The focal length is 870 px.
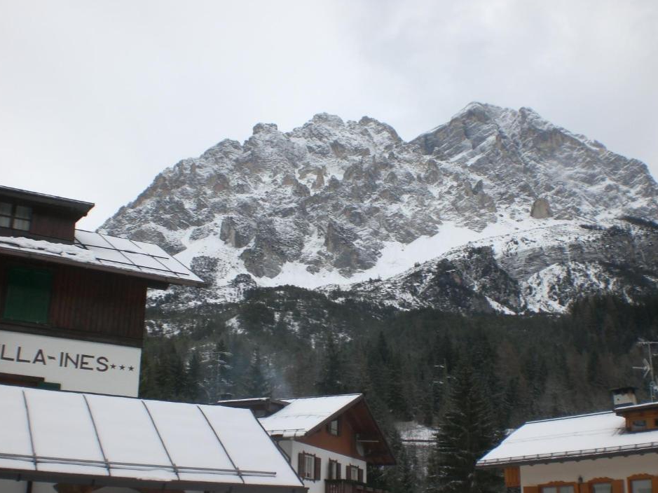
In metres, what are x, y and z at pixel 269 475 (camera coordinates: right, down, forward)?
(-1.09, 4.20, 15.85)

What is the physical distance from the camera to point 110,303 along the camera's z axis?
77.3 ft

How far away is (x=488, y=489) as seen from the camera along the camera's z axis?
53548 mm

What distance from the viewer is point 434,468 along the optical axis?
62349 millimetres

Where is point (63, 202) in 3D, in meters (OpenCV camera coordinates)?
(-7.45, -1.25, 24.37)

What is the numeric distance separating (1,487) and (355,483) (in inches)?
1122

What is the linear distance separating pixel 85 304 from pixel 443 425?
40.0m

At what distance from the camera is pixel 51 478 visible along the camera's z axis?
43.8 ft

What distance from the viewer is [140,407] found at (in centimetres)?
1671

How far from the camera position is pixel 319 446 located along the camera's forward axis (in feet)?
133

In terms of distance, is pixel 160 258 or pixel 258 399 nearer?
pixel 160 258

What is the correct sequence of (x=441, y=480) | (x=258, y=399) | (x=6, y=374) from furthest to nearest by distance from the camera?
(x=441, y=480), (x=258, y=399), (x=6, y=374)

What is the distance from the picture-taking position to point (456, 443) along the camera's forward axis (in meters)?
58.1

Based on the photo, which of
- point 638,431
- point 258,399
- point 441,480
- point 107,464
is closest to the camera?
point 107,464

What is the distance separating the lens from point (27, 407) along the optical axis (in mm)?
15119

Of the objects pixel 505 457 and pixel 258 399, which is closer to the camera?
pixel 505 457

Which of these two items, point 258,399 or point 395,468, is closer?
point 258,399

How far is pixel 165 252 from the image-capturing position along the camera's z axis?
89.6 ft

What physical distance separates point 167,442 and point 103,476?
1.95m

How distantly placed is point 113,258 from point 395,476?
141ft

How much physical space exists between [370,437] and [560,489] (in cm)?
1611

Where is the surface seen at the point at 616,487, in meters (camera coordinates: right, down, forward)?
(9.61, 8.05, 28.81)

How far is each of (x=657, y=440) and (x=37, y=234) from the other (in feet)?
66.5
